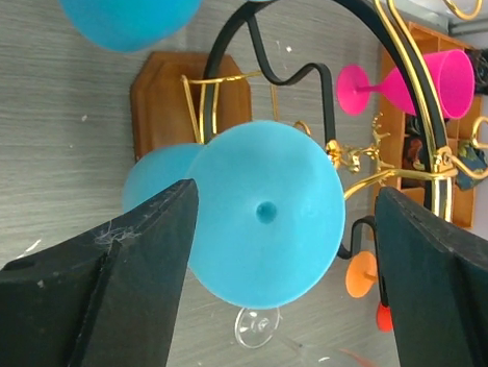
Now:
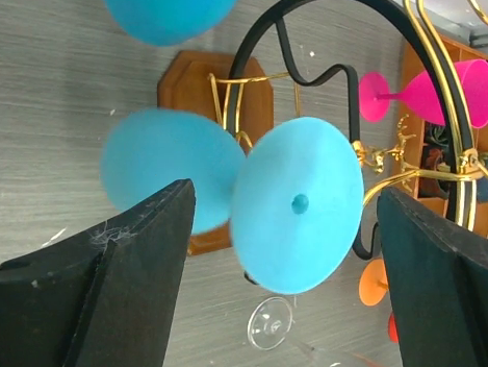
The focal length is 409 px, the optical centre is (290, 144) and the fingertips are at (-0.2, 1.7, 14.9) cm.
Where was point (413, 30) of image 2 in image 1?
[383, 28]
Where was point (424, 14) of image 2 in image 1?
[394, 10]
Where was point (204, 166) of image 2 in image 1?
[183, 170]
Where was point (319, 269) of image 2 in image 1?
[302, 277]
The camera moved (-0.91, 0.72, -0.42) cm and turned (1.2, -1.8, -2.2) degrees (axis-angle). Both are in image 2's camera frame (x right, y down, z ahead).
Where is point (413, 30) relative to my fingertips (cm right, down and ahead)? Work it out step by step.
In image 1: (383, 28)
Lens distortion: small
Without the rotation = (383, 28) rotated by (-1.2, 1.8, 2.2) degrees = (400, 40)
Disparity in x = 400 − 413 = -13 px
Pixels from centre = 400 − 290 = 110 px
Depth = (focal length × move right − pixels from centre × move ahead) / disparity = (409 × (-0.91) − 110 × (-0.42)) / (-13) = (-372.19 − (-46.2)) / (-13) = -325.99 / (-13) = 25.1 cm
Right of the camera = (x − centre x) × depth / focal length = (413 − 290) × 25.1 / 409 = 7.5 cm
Down from the camera = (y − centre y) × depth / focal length = (30 − 144) × 25.1 / 409 = -7.0 cm
Offset = (right, down, depth) − fingertips = (7.5, -7.0, 25.1) − (-0.2, 1.7, 14.9) = (7.7, -8.7, 10.2) cm
Would the fingertips close on that exact spot? no
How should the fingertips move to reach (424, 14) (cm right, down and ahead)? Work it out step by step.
In image 1: (394, 10)
Lens distortion: small
Without the rotation = (394, 10) rotated by (-1.2, 1.8, 2.2) degrees = (412, 23)
Disparity in x = 412 − 424 = -12 px
Pixels from centre = 412 − 290 = 122 px
Depth = (focal length × move right − pixels from centre × move ahead) / disparity = (409 × (-0.91) − 122 × (-0.42)) / (-12) = (-372.19 − (-51.24)) / (-12) = -320.95 / (-12) = 26.7 cm
Right of the camera = (x − centre x) × depth / focal length = (424 − 290) × 26.7 / 409 = 8.7 cm
Down from the camera = (y − centre y) × depth / focal length = (14 − 144) × 26.7 / 409 = -8.5 cm
Offset = (right, down, depth) − fingertips = (8.7, -8.5, 26.7) − (-0.2, 1.7, 14.9) = (8.9, -10.2, 11.8) cm
Would the fingertips close on that exact spot? no
